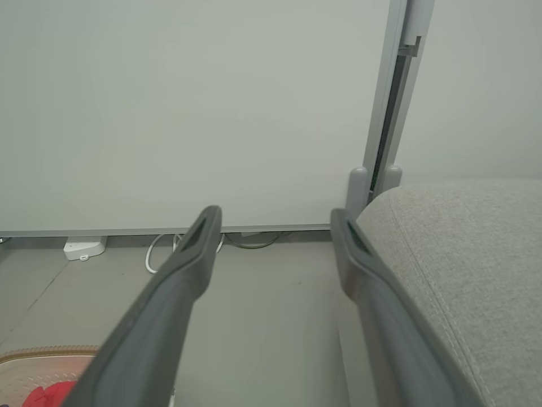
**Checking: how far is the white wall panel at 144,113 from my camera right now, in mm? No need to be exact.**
536

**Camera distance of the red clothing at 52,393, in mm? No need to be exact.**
357

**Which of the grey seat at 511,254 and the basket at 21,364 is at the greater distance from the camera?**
basket

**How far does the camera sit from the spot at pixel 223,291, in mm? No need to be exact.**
631

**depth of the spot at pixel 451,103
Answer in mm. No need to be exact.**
529

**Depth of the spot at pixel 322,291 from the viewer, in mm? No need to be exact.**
625

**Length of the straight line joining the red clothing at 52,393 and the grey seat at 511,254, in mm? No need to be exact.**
554

